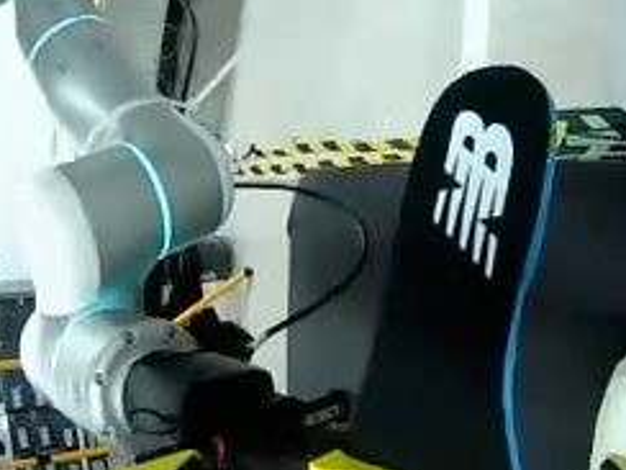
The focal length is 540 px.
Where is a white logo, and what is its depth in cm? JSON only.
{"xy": [470, 206], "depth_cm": 19.6}
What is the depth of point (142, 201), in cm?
34.8
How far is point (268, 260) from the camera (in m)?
2.276
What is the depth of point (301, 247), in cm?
79.1
